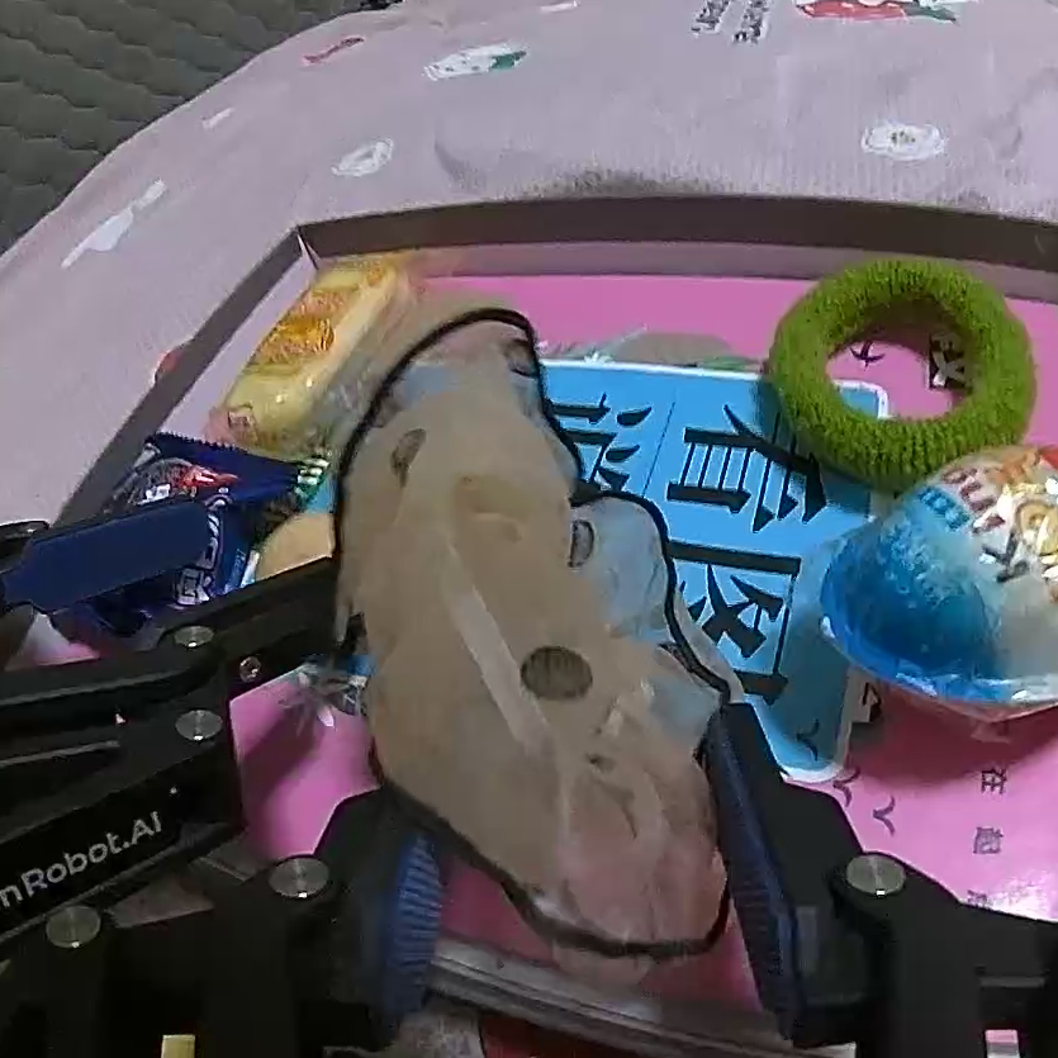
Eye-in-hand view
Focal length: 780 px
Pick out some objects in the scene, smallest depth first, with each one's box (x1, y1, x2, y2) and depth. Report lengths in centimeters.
- green fuzzy ring: [767, 258, 1035, 492], 20.4 cm
- yellow snack package: [209, 258, 412, 461], 22.4 cm

